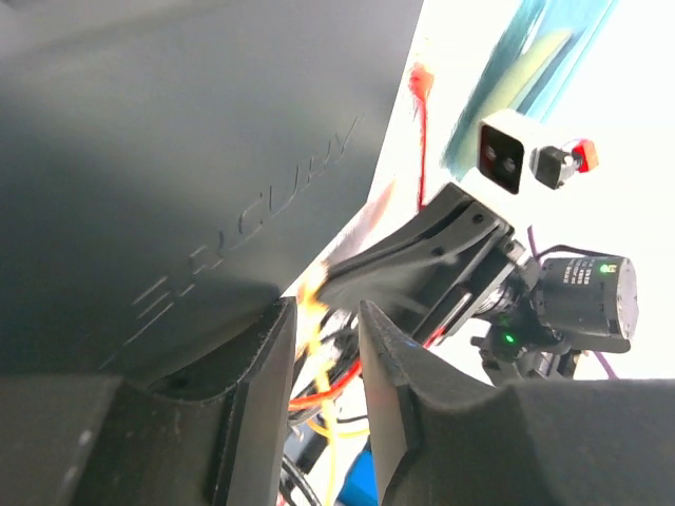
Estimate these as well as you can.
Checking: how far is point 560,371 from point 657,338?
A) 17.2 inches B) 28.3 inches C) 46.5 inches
A) 17.2 inches
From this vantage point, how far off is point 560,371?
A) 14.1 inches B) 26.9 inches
A) 14.1 inches
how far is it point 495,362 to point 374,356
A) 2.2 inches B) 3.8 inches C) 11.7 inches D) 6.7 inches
C) 11.7 inches
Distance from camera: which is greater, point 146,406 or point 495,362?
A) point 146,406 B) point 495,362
B) point 495,362
